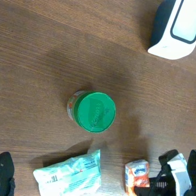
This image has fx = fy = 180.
> The distance from the gripper fingertips to the tissue pack seen at column 137, row 175 is what?
0.329 metres.
